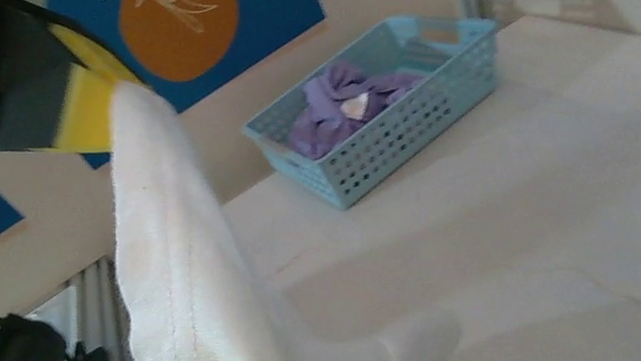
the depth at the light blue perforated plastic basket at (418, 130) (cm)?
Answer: That's 57.9 cm.
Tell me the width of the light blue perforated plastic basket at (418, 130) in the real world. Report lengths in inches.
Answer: Somewhere near 12.0 in.
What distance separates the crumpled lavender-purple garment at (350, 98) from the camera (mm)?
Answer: 627 mm.
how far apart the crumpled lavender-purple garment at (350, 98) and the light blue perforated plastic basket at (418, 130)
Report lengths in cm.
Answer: About 10.3 cm apart.
